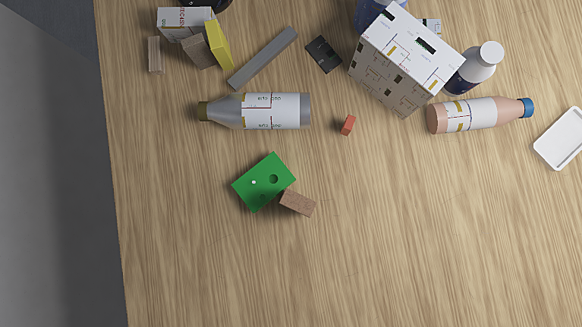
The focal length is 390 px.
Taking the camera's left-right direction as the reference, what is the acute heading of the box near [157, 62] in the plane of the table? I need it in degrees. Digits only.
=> 85
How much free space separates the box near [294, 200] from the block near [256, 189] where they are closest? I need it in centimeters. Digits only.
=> 0.5
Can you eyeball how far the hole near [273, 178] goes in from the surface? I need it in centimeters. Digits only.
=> 1.2
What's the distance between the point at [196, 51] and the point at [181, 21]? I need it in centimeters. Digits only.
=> 5.5
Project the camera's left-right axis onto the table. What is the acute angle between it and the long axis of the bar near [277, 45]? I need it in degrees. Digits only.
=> 43
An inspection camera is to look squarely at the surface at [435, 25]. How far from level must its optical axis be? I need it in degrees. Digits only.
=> 90
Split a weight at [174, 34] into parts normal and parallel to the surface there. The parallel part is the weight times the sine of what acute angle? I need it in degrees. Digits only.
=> 90
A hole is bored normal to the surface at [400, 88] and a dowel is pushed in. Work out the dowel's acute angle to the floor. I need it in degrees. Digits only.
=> 0
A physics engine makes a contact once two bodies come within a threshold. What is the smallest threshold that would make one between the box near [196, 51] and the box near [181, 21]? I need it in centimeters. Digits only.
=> 2.3
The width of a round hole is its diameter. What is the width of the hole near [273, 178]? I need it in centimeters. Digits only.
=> 1.4
